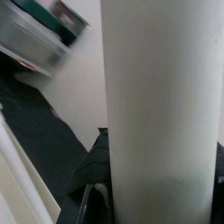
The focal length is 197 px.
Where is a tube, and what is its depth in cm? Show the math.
Location: (162, 109)
Opposite edges: (107, 108), (220, 108)
Span in pixels = 220 - 107 = 113 px
Real span ≈ 3.4 cm
Depth = focal length · real span / span in pixels = 197 · 3.4 / 113 = 5.9 cm
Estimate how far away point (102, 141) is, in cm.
7.7
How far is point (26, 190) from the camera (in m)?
0.332
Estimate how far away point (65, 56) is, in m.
0.858
